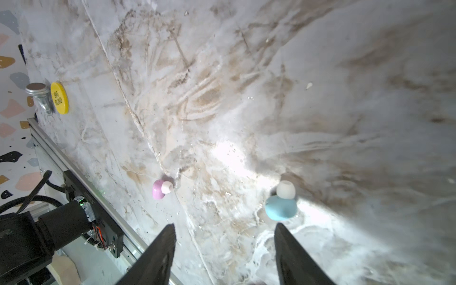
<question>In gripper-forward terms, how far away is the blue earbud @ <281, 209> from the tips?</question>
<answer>1.8 cm</answer>
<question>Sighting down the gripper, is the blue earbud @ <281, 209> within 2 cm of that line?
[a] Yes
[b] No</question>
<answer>[b]</answer>
